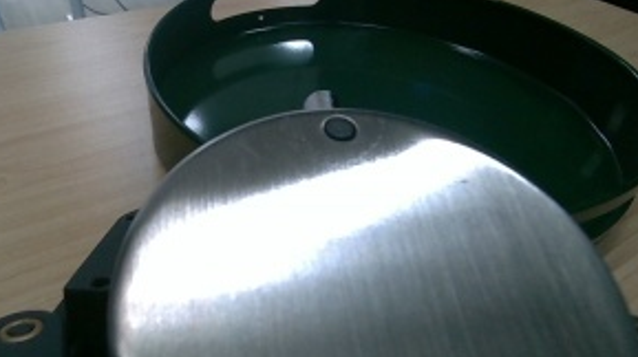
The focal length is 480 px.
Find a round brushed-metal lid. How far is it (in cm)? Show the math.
Pixel: (371, 325)
Edges: (115, 290), (617, 290)
Span in pixels = 617 − 115 = 502 px
Real span ≈ 6.8 cm
Depth = focal length × real span ÷ span in pixels = 480 × 6.8 ÷ 502 = 6.5 cm
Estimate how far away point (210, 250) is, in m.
0.070
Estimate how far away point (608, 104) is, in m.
0.313
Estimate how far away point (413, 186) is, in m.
0.075
